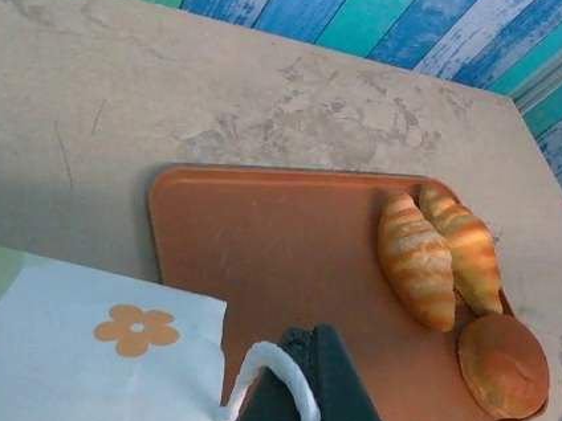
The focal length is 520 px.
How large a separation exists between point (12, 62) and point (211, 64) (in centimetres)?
18.8

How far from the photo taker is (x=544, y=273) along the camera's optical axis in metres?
0.652

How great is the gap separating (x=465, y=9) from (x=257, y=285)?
514 mm

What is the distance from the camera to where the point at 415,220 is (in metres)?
0.505

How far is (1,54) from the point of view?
0.412 m

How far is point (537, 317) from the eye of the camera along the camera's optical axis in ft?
1.962

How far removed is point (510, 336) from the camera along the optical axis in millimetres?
481

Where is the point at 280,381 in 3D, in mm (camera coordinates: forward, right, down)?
(73, 0, 24)

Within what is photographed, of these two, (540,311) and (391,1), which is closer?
(540,311)

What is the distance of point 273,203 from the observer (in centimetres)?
47.6

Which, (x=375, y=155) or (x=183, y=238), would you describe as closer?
(x=183, y=238)

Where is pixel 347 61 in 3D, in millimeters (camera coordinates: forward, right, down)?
(666, 88, -196)

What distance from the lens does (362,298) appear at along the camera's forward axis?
0.472 metres

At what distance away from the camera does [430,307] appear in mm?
475

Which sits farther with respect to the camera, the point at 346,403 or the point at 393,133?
the point at 393,133

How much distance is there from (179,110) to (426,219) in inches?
11.12

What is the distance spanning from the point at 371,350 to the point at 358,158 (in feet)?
0.722

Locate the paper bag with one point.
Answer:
[39,372]
